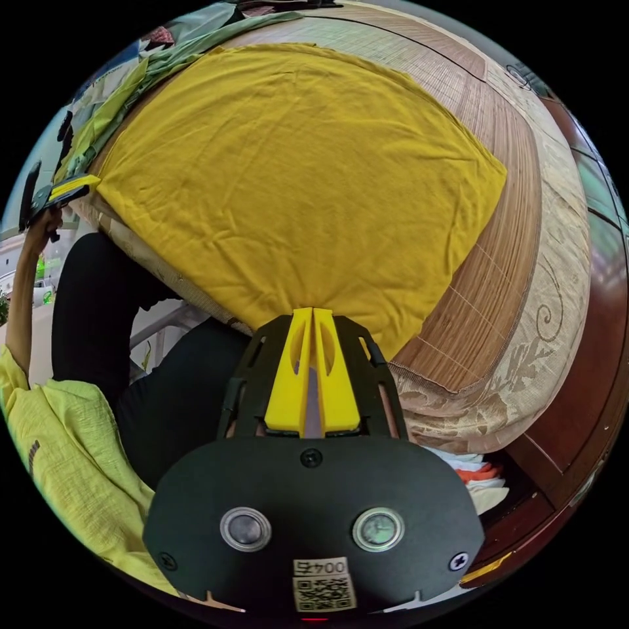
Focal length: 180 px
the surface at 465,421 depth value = 24 cm
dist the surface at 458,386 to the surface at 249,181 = 39 cm
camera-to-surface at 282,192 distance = 17 cm
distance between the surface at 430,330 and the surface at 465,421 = 23 cm
